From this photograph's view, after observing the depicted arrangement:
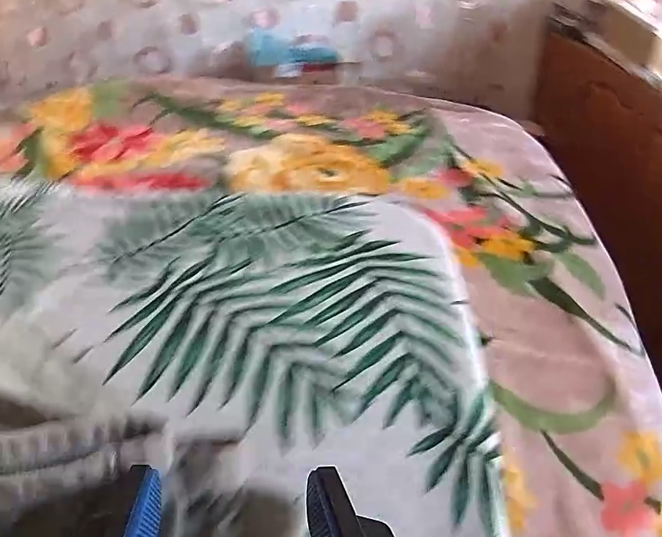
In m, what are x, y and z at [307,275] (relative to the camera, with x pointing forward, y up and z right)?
(0.239, -0.003, -0.012)

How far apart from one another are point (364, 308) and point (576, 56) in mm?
1743

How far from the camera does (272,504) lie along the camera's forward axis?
0.456 feet

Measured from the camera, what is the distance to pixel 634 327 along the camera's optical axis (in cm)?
66.9

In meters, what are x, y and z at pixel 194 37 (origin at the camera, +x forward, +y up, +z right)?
(1.726, 0.943, -0.488)

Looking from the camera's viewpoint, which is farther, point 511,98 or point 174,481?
point 511,98

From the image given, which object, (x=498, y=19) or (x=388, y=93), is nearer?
(x=388, y=93)

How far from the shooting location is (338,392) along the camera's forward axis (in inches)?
7.25

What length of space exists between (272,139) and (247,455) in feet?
2.97

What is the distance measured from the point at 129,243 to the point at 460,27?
71.67 inches

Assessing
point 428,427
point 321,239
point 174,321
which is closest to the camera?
point 428,427

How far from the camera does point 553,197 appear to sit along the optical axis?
0.90 metres

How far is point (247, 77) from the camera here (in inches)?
69.01

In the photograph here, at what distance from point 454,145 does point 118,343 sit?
3.172ft

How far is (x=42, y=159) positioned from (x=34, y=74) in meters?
1.25

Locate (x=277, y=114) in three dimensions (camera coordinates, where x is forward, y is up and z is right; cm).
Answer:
(110.5, 36.8, -11.3)

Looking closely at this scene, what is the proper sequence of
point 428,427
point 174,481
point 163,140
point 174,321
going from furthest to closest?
point 163,140 > point 174,321 > point 428,427 > point 174,481

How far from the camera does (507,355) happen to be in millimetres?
578

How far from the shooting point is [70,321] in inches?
7.97

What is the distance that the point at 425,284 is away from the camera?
239 millimetres

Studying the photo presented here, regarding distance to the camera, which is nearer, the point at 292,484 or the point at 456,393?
the point at 292,484

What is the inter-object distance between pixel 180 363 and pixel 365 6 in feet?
6.01

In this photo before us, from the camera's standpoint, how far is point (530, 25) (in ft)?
5.50
